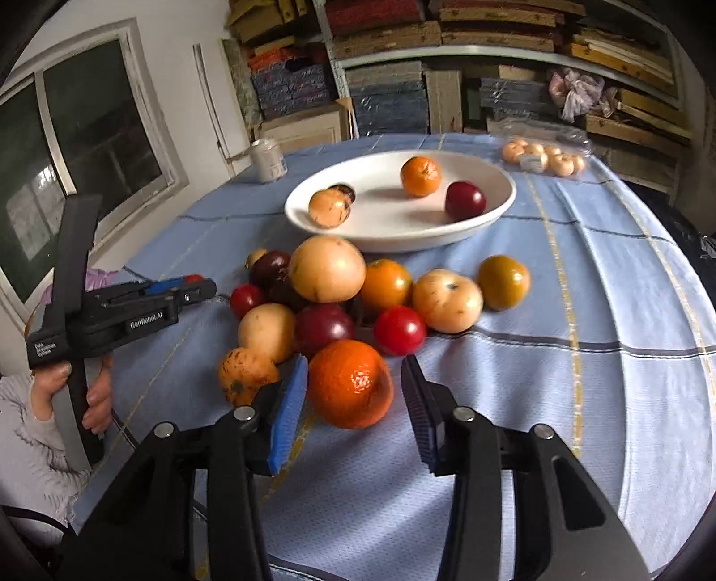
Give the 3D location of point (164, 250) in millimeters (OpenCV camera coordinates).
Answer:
(-329, -77, 391)

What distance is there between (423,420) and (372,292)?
0.106 m

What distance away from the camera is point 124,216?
3.243ft

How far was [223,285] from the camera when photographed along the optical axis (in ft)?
0.890

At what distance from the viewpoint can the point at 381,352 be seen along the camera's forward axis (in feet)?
0.568

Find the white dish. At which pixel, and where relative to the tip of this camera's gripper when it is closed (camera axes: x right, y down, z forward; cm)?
[487, 214], offset (10.6, -10.0, 6.6)

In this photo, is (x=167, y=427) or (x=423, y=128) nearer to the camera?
(x=167, y=427)

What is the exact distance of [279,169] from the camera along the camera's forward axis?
1.688 feet

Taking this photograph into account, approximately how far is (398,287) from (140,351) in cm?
26.7

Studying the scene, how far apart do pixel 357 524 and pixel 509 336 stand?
0.471ft

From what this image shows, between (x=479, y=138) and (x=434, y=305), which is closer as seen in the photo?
(x=434, y=305)

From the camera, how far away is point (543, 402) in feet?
0.392

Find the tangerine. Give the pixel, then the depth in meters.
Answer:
(351,388), 0.117 meters

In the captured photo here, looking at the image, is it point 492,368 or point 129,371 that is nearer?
point 492,368

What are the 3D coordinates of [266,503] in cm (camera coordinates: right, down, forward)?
(-4.7, 11.3, 11.1)

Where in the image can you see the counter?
(581,402)

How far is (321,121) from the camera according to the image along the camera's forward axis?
4.046 feet

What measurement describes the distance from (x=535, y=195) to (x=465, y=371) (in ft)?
0.912

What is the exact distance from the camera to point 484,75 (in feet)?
2.870

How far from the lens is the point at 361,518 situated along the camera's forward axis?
10.0 cm
